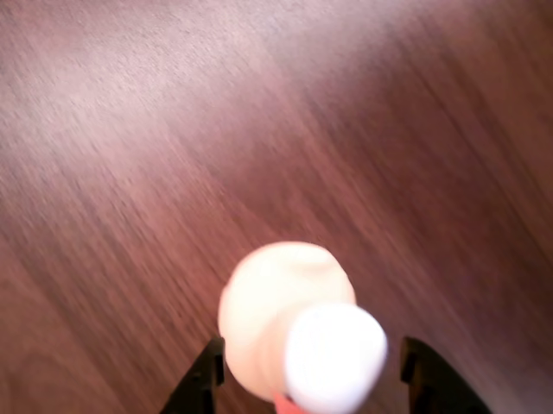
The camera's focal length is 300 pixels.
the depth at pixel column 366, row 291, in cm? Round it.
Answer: 23 centimetres
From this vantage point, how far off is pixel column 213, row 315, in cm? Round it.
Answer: 22 centimetres
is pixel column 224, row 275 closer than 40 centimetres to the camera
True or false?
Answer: True
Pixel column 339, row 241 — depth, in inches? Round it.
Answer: 9 inches
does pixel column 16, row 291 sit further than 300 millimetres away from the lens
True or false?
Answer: False
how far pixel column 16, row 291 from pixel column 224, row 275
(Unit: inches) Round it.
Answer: 6 inches
